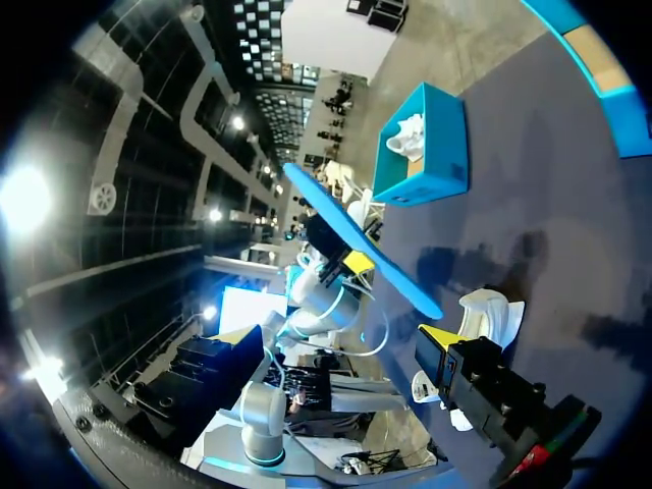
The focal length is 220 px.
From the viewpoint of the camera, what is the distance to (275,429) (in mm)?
364

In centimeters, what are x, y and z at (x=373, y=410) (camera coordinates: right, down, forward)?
(27.7, 134.2, 142.5)

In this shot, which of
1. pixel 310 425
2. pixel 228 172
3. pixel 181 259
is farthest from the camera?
pixel 228 172

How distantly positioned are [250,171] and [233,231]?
2.239m

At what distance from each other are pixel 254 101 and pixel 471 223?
8289 mm

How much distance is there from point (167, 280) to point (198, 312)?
178.2 centimetres

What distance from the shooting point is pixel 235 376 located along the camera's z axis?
7.6cm

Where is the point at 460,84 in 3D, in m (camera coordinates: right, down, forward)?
(1.172, -1.617, 1.357)

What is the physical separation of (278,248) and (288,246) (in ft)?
1.144

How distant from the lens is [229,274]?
6.181 metres

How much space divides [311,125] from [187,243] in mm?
5369

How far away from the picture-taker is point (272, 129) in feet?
22.271

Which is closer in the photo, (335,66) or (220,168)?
(335,66)

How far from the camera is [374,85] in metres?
4.416

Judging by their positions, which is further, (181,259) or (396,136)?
(181,259)

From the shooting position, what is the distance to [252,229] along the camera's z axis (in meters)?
6.883

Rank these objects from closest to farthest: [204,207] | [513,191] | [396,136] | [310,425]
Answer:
[513,191] < [396,136] < [310,425] < [204,207]

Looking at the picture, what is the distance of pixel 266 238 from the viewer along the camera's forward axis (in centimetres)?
694.2

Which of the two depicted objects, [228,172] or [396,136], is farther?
[228,172]

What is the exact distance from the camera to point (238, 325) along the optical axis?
1775 mm

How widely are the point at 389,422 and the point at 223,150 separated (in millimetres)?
7681

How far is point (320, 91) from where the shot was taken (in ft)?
18.339

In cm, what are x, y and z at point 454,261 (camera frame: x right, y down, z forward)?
(28.7, 2.7, 48.5)
